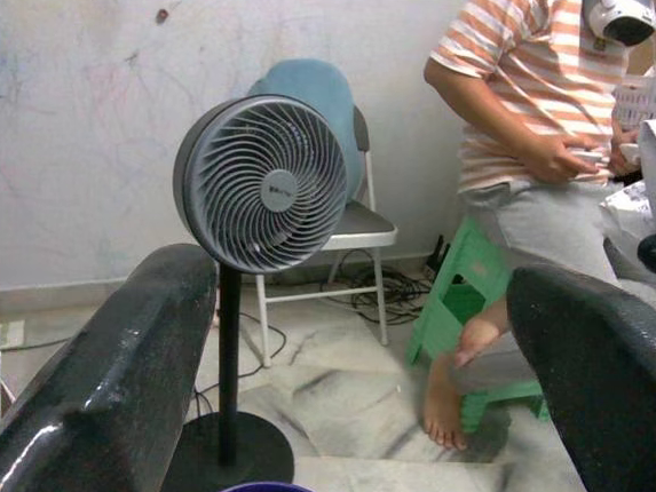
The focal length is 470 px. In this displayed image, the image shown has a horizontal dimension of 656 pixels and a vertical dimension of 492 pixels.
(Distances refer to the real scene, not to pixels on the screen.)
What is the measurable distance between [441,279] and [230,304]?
0.67 meters

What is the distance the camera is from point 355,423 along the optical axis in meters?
1.13

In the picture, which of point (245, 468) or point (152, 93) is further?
point (152, 93)

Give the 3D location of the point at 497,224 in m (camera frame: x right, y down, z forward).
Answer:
(0.364, -0.045, 0.997)

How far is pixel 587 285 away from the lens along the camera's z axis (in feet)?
0.27

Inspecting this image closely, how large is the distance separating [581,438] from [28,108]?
4.421ft

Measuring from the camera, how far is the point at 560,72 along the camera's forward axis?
0.96m

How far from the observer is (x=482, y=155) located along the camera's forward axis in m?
1.04

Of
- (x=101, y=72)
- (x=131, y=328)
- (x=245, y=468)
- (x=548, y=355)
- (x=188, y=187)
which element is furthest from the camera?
(x=101, y=72)

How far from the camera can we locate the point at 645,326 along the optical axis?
0.222 ft

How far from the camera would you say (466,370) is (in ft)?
3.36

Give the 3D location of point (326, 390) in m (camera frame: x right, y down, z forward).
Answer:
(-0.003, 0.378, 1.213)

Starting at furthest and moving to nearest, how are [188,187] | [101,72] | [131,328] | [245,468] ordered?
[101,72]
[245,468]
[188,187]
[131,328]

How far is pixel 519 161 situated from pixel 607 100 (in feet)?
0.82

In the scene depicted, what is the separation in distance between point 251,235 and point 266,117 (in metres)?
0.17

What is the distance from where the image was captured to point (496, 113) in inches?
37.49

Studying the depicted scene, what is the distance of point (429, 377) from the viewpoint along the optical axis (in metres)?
1.15

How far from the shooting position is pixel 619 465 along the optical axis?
68 mm

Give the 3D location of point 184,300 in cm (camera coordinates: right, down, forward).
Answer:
(-2.4, 0.9, 7.9)

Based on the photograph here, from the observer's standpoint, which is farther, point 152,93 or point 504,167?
point 152,93

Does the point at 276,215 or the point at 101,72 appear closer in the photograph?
the point at 276,215

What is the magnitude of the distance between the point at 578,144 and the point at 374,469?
82.4cm

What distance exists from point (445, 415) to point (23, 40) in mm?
1318
